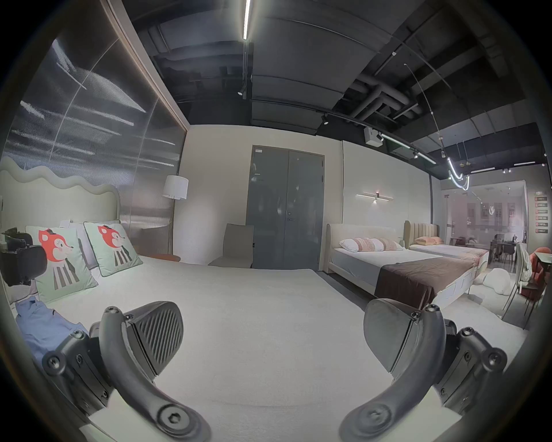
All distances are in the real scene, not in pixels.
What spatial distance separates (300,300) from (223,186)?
251.3cm

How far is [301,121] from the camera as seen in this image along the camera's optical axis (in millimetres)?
2684

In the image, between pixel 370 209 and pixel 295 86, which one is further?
pixel 370 209

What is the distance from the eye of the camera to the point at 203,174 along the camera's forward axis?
2.75 m

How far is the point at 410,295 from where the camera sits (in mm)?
1055

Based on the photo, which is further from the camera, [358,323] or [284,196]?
[284,196]

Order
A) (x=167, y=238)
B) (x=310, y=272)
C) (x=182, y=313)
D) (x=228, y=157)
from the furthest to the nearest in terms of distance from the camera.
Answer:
1. (x=228, y=157)
2. (x=167, y=238)
3. (x=310, y=272)
4. (x=182, y=313)

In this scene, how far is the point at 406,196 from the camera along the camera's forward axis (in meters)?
3.43

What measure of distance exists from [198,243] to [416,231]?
5.25 meters

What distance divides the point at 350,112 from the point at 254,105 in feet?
7.26

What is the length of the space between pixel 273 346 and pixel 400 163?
194.15 inches

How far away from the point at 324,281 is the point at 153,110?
2.86 meters

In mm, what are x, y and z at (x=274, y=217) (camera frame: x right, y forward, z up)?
(-29, 2980, 84)

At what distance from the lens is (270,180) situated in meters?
2.96

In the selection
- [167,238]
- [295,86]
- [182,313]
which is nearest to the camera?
[182,313]

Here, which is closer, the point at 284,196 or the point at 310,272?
the point at 310,272

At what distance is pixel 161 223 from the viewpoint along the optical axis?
2.22 m

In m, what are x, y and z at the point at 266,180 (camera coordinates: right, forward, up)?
(-0.183, 2.951, 0.759)

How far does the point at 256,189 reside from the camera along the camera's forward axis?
9.598ft

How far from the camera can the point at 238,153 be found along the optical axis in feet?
9.37

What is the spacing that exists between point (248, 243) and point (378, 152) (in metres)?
3.74

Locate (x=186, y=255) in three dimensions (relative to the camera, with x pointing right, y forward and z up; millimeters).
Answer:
(-1646, 2669, -616)

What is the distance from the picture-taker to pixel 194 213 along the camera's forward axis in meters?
2.72
